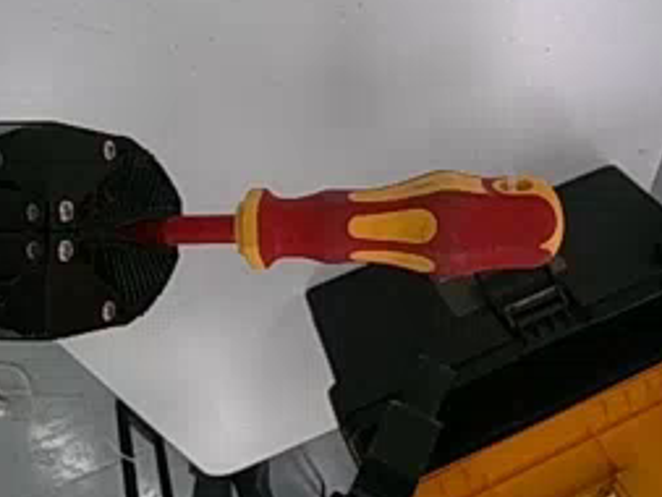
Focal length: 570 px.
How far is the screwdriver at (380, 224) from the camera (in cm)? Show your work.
Actual span ≈ 12.9 cm
Edges: (139, 224), (563, 224)
Span in pixels = 563 - 139 = 424 px
Distance from the camera = focal length × actual span / span in pixels = 570 × 12.9 / 424 = 17.3 cm
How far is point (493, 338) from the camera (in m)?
0.448
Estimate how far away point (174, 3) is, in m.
0.303
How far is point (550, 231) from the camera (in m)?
0.176
